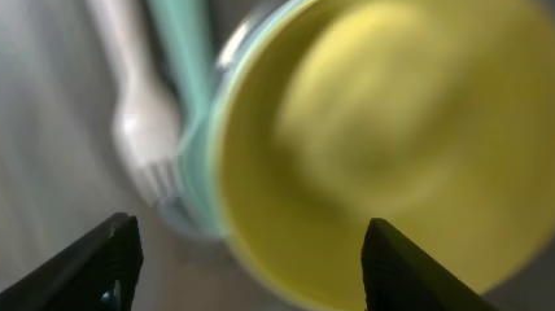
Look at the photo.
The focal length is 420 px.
From the tips of the fingers, how far is it to the yellow cup at column 485, row 214 in cm? Tell me briefly.
11.3 cm, roughly.
